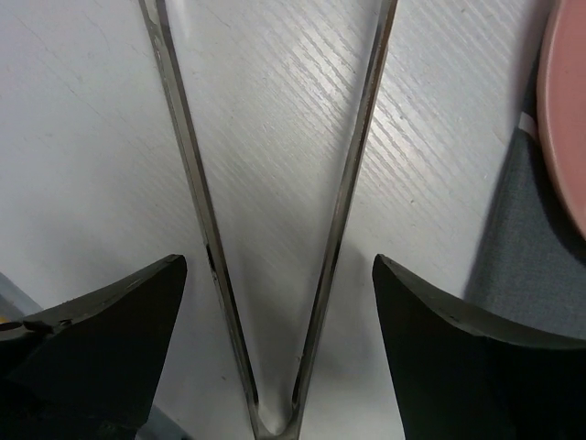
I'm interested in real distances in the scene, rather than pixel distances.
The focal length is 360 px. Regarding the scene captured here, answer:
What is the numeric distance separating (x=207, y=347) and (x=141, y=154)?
9.6cm

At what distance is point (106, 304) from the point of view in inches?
3.61

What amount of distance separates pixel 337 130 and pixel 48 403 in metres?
0.135

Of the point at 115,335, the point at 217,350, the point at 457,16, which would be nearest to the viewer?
the point at 115,335

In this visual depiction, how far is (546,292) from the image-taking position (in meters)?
0.166

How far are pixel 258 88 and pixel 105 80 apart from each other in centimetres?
6.6

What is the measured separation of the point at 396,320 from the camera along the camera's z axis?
0.120 metres

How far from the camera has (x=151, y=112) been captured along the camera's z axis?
156 mm

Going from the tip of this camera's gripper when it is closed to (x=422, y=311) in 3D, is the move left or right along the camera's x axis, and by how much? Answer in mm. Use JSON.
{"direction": "right", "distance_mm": 41}

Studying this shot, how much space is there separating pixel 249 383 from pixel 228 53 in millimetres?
155

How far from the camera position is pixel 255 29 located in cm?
15.0

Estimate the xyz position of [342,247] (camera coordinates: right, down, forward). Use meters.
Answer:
(0.023, 0.010, 0.167)

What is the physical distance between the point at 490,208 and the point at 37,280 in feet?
0.705

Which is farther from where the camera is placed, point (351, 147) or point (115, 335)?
point (351, 147)

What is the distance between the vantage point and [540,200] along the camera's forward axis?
0.158 m

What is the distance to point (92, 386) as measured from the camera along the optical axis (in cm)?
8.3

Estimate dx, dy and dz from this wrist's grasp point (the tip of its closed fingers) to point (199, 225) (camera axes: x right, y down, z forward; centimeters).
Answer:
(-3.7, -1.7, 1.5)

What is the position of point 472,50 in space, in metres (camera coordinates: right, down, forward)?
(0.077, -0.075, 0.152)

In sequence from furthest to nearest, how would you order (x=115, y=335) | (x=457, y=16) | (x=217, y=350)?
1. (x=217, y=350)
2. (x=457, y=16)
3. (x=115, y=335)

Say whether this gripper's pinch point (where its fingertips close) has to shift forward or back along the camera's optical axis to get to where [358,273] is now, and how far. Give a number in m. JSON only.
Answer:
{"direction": "forward", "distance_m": 0.019}

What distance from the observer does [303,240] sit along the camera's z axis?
0.166 metres

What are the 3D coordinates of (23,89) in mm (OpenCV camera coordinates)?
(-117, -59, 154)

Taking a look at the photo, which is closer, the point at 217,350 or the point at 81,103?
the point at 81,103

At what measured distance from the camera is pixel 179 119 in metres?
0.156

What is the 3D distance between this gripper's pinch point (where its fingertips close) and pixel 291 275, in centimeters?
2.1

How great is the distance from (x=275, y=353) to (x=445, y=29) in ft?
0.541

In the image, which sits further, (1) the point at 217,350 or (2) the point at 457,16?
(1) the point at 217,350
